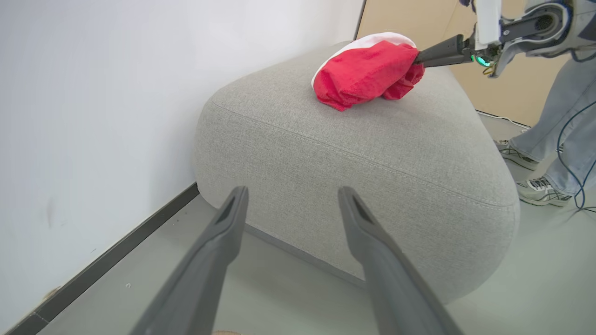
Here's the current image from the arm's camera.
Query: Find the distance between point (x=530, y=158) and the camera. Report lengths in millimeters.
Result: Roughly 1024mm.
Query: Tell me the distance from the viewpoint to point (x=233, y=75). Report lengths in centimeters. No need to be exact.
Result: Roughly 60cm.
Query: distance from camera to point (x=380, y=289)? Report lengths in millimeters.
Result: Roughly 66mm.
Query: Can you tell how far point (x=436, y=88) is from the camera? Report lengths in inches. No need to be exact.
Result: Roughly 21in.
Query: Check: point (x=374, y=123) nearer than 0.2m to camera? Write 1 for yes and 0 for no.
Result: 0
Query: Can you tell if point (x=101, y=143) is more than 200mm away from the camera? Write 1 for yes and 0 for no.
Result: 1
